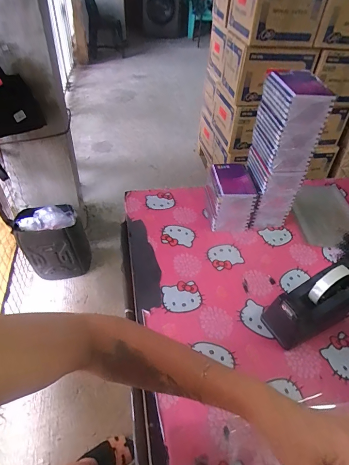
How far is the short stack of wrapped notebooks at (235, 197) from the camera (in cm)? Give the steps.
Endpoints: (232, 163), (232, 232)
Physical size ≈ 17.2 cm
Size in pixels = 232 - 163 = 69 px
Focal length ≈ 320 px
Distance from the camera = focal length × physical size / size in pixels = 320 × 17.2 / 69 = 79.8 cm
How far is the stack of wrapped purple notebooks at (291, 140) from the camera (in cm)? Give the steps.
Endpoints: (303, 70), (268, 226)
Physical size ≈ 37.0 cm
Size in pixels = √((303 - 268)² + (226 - 70)²) = 160 px
Distance from the camera = focal length × physical size / size in pixels = 320 × 37.0 / 160 = 74.0 cm
